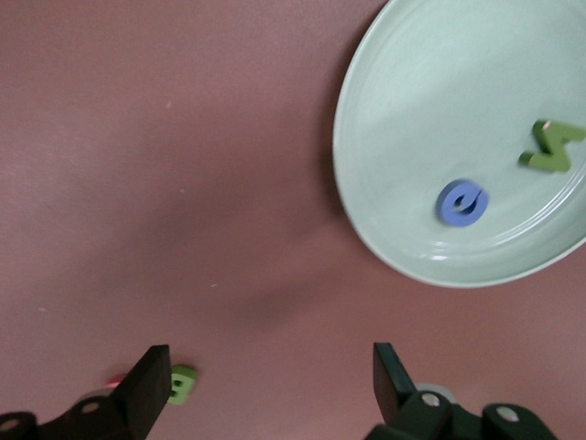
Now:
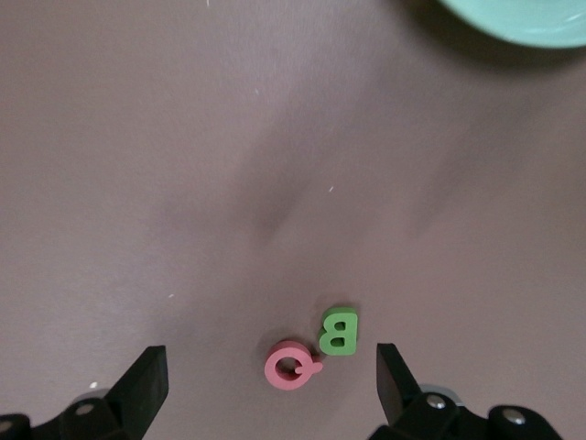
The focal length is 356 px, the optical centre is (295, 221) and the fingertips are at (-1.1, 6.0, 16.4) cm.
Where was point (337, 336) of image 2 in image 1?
[172, 389]
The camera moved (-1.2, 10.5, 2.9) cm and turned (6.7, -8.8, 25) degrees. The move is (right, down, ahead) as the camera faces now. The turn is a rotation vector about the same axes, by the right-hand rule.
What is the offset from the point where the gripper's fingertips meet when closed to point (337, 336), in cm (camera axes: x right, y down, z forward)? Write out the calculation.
In image 1: (172, 389)
Lens distortion: small
With the camera's turn undone = (172, 389) rotated by (-6.7, 8.8, -25) degrees = (316, 464)
Disparity in y = 464 - 336 = 128 px
Pixels from centre = 464 - 221 = 243 px
Depth = (focal length * move down - pixels from centre * move ahead) / disparity = (356 * 10.5 - 243 * 2.9) / 128 = (3738 - 704.7) / 128 = 3033.3 / 128 = 23.7 cm
Right of the camera = (x - centre x) * depth / focal length = (337 - 295) * 23.7 / 356 = 2.8 cm
Down from the camera = (y - centre y) * depth / focal length = (336 - 221) * 23.7 / 356 = 7.7 cm
From the fingertips = (right, down, depth) - fingertips = (2.8, 7.7, 23.7) - (-1.1, 6.0, 16.4) = (3.9, 1.7, 7.3) cm
Between the fingers? no
